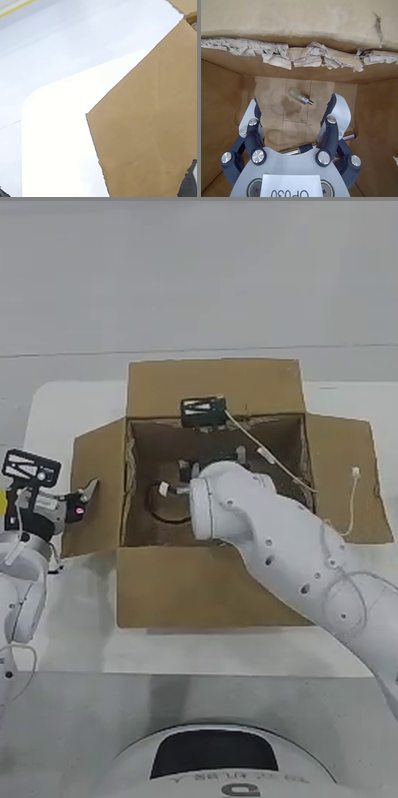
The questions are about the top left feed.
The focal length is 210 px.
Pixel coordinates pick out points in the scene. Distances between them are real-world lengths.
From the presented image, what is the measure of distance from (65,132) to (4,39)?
2089 millimetres

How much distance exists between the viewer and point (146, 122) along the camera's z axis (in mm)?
160

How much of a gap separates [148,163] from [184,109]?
0.044 m

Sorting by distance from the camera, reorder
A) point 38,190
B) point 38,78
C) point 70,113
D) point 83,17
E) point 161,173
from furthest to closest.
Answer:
point 83,17 > point 38,78 > point 70,113 > point 38,190 > point 161,173

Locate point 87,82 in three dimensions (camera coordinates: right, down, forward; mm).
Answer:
(-21, -29, 399)

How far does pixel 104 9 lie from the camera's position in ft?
6.419

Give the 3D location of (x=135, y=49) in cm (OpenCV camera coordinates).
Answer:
(24.7, -31.7, 150.8)

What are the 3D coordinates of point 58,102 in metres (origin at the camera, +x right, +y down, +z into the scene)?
(-0.073, 0.007, 0.382)

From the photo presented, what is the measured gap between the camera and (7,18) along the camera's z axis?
7.920 feet

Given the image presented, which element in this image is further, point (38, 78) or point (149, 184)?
point (38, 78)

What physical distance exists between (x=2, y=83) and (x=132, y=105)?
1.696 meters

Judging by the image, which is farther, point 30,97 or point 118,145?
point 30,97

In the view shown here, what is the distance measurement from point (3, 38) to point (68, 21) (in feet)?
2.289

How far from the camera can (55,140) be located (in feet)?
1.078

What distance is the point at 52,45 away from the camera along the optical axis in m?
1.813

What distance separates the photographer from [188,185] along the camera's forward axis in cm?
10.0

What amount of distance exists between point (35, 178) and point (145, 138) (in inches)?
8.28

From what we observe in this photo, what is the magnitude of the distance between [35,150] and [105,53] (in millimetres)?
1313

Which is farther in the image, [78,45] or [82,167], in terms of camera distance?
[78,45]

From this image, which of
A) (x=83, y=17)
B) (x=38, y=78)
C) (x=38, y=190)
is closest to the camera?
(x=38, y=190)

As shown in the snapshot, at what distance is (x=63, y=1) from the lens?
228.1 cm

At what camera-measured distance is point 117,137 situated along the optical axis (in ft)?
0.573

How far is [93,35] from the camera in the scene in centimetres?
174.6
